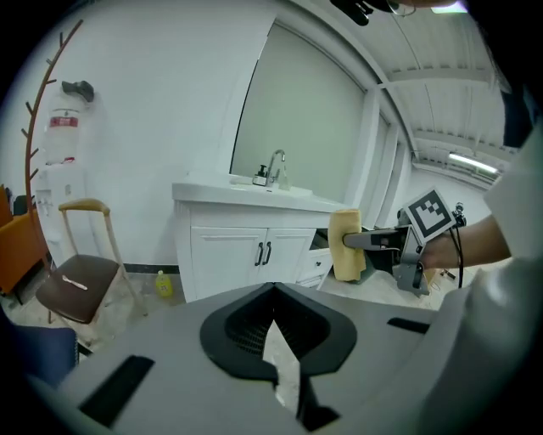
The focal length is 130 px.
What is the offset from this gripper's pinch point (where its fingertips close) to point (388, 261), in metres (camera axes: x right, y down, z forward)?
(0.203, 0.024, 0.068)

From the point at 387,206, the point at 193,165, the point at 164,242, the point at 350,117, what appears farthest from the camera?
the point at 387,206

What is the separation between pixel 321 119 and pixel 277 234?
1.324 m

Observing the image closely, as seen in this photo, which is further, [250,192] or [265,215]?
[265,215]

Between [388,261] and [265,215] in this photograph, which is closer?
[388,261]

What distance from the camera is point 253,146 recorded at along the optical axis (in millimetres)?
945

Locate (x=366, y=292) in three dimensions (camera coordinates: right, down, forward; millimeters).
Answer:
(1032, 808, 1095)

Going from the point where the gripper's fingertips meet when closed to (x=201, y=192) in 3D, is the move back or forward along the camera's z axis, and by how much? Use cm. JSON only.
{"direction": "forward", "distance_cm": 21.5}

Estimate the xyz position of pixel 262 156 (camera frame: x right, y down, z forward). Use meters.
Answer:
(-0.073, -0.515, 1.003)

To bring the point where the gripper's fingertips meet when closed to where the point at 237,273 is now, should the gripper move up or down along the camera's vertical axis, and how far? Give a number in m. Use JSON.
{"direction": "down", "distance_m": 0.190}

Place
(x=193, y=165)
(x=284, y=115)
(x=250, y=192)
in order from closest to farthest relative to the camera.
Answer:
(x=250, y=192)
(x=193, y=165)
(x=284, y=115)

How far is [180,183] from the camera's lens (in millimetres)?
291

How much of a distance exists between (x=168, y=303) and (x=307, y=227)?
1.020 metres

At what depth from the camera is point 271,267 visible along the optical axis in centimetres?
61.9

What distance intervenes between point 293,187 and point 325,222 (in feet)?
1.893

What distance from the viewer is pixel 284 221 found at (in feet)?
1.782

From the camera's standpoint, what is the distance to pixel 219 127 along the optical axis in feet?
2.231

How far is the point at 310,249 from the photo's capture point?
76.5cm

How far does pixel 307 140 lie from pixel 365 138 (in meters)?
1.053

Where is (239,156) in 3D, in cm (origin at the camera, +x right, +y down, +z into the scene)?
(-24.8, -48.5, 93.2)

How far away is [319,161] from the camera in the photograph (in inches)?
49.76

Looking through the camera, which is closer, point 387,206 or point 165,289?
point 165,289

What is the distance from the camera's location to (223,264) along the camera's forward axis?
0.488 meters

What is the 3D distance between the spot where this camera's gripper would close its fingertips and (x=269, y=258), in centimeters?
49.7

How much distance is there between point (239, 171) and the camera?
972 millimetres

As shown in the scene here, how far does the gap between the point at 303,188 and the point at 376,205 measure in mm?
1885

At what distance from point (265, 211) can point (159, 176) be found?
0.730 meters
